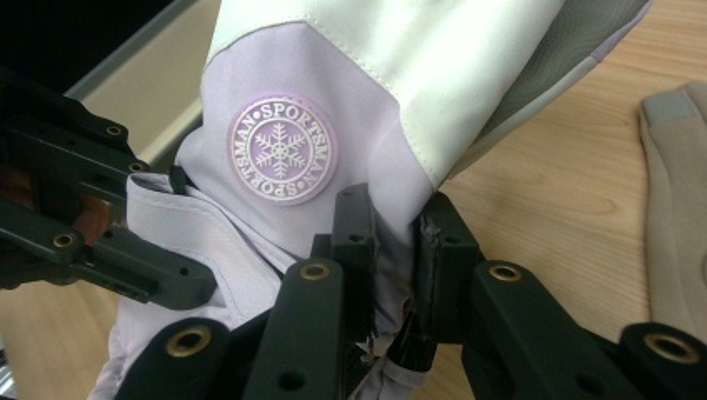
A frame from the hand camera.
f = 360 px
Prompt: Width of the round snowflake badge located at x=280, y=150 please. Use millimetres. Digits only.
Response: 26

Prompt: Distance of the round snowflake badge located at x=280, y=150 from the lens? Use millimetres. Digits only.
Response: 88

